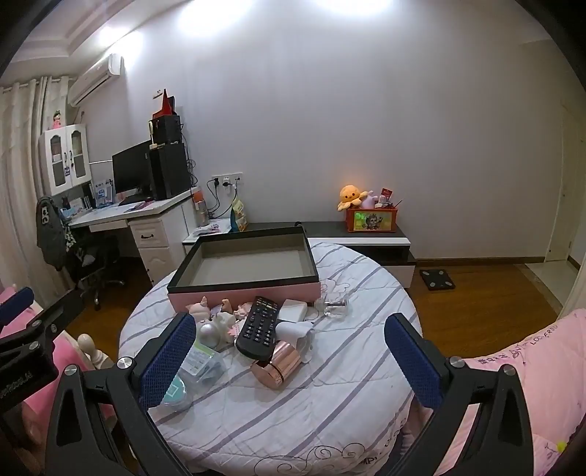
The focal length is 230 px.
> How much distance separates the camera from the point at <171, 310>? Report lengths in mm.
394 mm.
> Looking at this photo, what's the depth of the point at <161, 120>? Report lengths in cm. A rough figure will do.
114 cm.
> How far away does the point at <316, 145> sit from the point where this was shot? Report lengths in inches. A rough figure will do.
55 in.
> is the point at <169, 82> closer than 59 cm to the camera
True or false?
False.
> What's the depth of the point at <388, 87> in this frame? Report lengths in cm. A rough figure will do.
113 cm.
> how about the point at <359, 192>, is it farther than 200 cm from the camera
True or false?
False.
